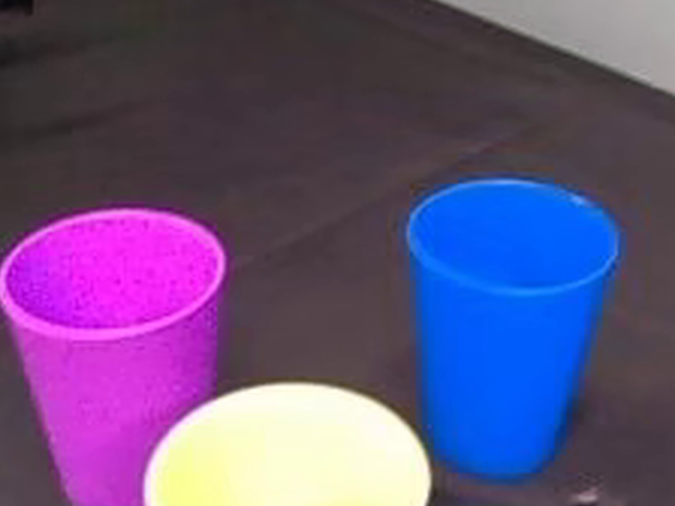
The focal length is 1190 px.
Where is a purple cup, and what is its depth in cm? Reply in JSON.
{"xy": [109, 293], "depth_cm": 37.6}
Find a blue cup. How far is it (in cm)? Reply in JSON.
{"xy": [513, 260], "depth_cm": 40.4}
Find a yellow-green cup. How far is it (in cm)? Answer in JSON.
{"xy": [284, 486], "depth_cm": 30.3}
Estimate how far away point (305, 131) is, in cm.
59.4
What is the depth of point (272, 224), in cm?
51.8
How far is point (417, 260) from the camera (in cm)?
35.4
